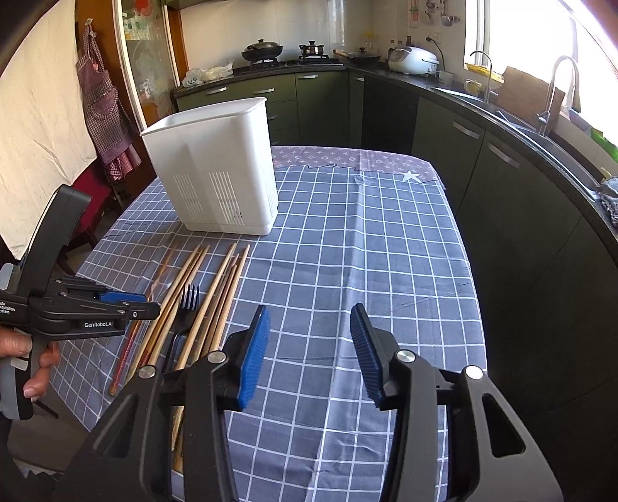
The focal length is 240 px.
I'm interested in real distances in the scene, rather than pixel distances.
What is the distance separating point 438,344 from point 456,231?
0.171 metres

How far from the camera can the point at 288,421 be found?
156 mm

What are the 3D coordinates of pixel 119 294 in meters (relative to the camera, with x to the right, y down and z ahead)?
(-0.194, 0.041, 0.187)

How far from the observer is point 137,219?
1.143ft

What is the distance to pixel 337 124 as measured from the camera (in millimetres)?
1685

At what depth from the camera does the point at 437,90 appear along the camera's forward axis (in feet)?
2.322

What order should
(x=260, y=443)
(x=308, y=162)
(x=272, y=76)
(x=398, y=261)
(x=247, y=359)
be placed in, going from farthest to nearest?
(x=272, y=76), (x=308, y=162), (x=398, y=261), (x=260, y=443), (x=247, y=359)

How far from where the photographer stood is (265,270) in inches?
10.18

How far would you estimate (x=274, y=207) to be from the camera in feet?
0.945

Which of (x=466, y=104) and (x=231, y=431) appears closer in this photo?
(x=231, y=431)

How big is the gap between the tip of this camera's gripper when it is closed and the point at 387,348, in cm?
5.5

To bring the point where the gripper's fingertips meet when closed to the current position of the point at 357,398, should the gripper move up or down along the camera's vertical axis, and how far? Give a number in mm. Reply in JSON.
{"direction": "down", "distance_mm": 81}

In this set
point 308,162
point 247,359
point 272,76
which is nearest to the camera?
point 247,359

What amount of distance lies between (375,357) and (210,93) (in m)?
1.822

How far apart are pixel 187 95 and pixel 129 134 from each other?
60.6 centimetres

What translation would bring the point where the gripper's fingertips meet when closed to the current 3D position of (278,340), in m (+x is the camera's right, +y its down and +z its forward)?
(-0.027, 0.041, 0.076)

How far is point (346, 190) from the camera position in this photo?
1.134 feet

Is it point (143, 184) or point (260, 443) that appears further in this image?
point (143, 184)

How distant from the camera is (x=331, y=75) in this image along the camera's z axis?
4.420ft

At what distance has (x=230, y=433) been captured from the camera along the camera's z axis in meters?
0.149

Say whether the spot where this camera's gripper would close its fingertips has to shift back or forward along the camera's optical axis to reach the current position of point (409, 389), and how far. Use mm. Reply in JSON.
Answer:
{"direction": "back", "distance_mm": 70}

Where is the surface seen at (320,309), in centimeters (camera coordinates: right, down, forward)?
(1.3, 5.2, 22.4)

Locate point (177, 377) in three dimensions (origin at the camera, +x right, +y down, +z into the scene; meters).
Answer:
(-0.048, 0.045, 0.069)

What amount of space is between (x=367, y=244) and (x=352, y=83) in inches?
64.11

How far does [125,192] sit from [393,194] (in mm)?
1590

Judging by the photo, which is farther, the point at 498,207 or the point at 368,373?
the point at 498,207

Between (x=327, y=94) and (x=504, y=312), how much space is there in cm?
171.5
